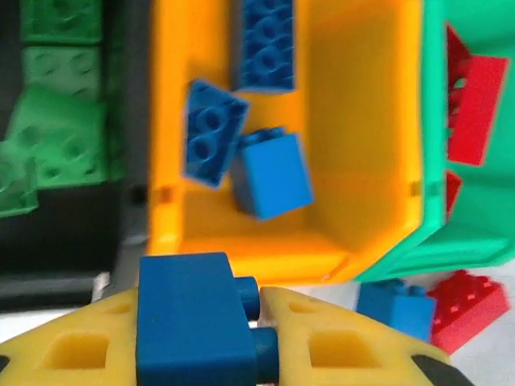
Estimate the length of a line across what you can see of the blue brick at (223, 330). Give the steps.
True size ≈ 2.4 cm
Edge pixels: (137, 330), (274, 330)
Apparent size = 274 - 137 = 137 px
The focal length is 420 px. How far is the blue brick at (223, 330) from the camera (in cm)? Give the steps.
Distance from the camera = focal length * true size / apparent size = 420 * 2.4 / 137 = 7.4 cm
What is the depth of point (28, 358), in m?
0.062
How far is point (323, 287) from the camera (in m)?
0.263
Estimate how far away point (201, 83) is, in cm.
20.7
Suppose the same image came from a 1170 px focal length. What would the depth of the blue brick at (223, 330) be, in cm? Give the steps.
Distance from the camera = focal length * true size / apparent size = 1170 * 2.4 / 137 = 20.5 cm
